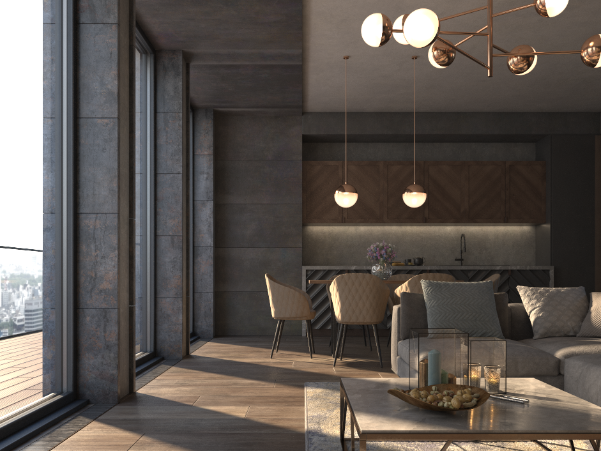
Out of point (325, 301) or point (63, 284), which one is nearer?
point (63, 284)

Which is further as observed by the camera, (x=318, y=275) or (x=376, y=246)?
(x=318, y=275)

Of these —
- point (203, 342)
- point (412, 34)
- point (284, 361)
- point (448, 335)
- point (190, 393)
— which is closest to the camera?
point (448, 335)

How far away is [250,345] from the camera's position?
6.53m

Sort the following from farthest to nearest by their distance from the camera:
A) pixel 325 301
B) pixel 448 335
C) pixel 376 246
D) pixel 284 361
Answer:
pixel 325 301 > pixel 376 246 > pixel 284 361 > pixel 448 335

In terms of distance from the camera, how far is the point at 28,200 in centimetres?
304

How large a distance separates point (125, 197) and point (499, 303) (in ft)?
9.03

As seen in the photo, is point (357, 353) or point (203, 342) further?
point (203, 342)

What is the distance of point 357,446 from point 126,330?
6.37 feet

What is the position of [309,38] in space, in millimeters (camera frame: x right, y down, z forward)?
(85, -1757, 5519)

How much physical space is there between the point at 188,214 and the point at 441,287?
9.43 ft

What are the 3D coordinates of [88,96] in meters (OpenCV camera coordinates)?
(-1.34, -0.81, 3.65)

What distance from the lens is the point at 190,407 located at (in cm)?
338

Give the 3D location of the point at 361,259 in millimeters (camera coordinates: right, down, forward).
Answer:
(883, 499, 8187)

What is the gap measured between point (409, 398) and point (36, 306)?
2.18 meters

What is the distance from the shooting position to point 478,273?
7602 millimetres

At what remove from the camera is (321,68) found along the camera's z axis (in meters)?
6.26

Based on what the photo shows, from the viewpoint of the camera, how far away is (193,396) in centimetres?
370

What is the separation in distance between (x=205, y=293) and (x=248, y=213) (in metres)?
1.26

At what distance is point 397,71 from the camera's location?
637 cm

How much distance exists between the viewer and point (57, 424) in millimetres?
2982

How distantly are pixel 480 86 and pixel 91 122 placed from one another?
4.82m

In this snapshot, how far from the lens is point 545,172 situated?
313 inches
